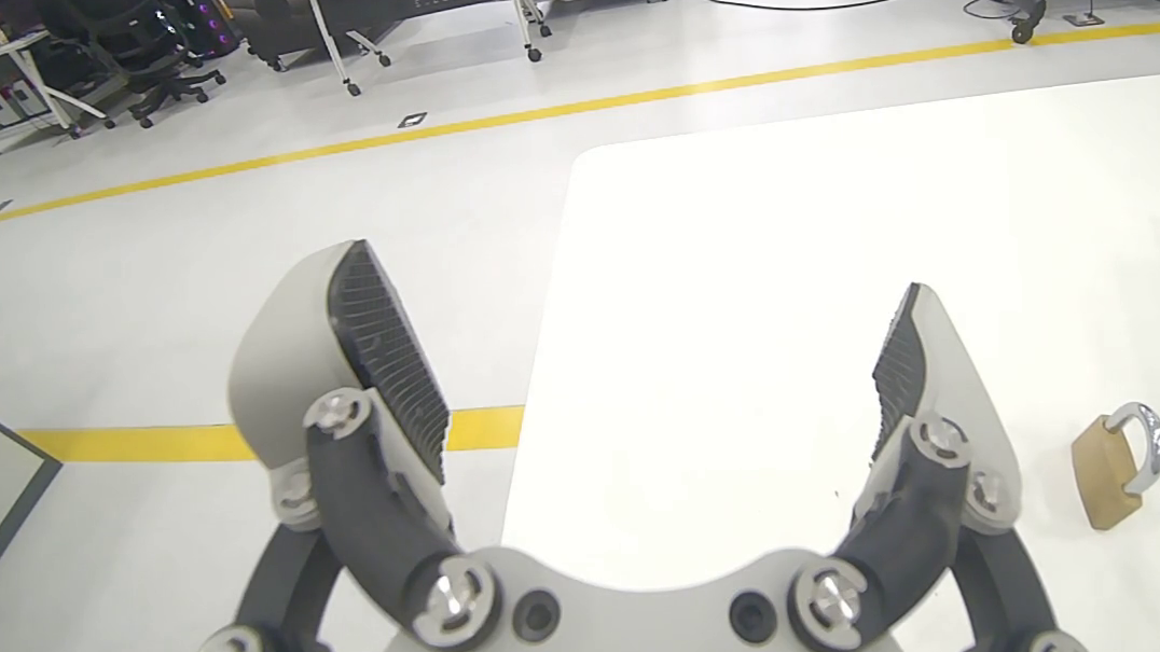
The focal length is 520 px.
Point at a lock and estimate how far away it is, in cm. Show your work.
Position in the image: (1110, 484)
Edges: (1107, 415), (1137, 509)
Size in pixels = √((1137 − 1107)² + (509 − 415)²) = 99 px
True size ≈ 4.3 cm
Distance from the camera = focal length × true size ÷ size in pixels = 520 × 4.3 ÷ 99 = 22.6 cm
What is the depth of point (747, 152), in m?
0.492
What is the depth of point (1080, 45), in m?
1.852
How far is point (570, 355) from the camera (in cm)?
35.8
